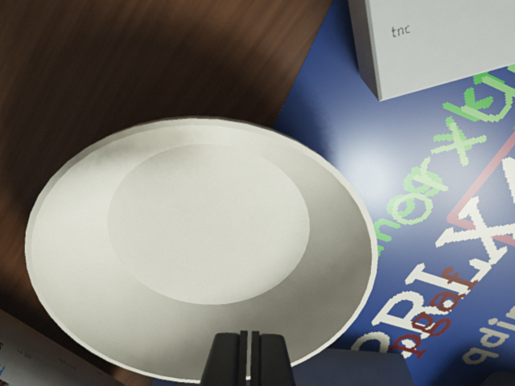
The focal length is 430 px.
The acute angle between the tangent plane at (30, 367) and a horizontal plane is 82°.
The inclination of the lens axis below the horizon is 57°.
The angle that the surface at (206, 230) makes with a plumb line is 90°.
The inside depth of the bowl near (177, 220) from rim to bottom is 23 millimeters.
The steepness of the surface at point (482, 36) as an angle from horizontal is 0°.
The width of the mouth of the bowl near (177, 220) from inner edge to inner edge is 107 millimeters.
